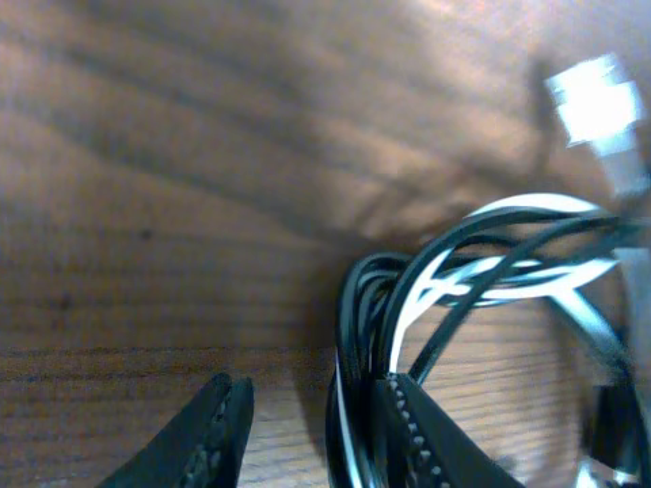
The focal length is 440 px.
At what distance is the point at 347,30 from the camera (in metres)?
0.12

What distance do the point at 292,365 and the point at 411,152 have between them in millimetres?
71

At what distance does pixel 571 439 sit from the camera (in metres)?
0.17

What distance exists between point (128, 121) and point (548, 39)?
15.5cm

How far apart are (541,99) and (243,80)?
117mm

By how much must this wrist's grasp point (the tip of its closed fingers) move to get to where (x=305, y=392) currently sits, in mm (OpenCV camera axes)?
(-2, 5, 19)

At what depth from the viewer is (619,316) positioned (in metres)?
0.19

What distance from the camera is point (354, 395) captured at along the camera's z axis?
4.06 inches

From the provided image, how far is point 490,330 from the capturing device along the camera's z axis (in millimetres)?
149

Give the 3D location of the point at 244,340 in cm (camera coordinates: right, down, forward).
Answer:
(-2.0, 2.3, 10.6)

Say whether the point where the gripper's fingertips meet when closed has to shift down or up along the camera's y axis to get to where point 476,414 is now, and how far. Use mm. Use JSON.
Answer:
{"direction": "down", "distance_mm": 22}

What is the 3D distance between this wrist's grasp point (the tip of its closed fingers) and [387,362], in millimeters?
22

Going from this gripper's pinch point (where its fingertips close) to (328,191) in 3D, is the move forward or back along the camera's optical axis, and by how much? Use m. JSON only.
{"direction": "forward", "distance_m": 0.023}

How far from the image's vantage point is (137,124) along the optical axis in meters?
0.10

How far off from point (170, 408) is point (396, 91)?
0.10 metres

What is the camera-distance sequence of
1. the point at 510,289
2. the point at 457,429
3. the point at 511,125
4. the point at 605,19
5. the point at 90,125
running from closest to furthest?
the point at 457,429 < the point at 90,125 < the point at 510,289 < the point at 511,125 < the point at 605,19

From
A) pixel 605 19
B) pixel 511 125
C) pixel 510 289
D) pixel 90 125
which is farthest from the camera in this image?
pixel 605 19

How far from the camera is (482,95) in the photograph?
0.488 feet

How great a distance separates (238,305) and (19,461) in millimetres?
52

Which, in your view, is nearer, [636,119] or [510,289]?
[510,289]

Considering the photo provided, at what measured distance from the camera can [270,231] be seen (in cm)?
11.0

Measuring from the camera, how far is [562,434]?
167 mm

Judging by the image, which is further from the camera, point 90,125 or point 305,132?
point 305,132

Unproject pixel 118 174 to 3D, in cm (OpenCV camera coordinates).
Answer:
(-4.4, -1.5, 9.3)

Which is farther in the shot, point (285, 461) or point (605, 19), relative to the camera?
point (605, 19)

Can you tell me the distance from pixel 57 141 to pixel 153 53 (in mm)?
29

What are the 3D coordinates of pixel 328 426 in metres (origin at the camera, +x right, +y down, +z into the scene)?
(0.001, 0.045, 0.109)
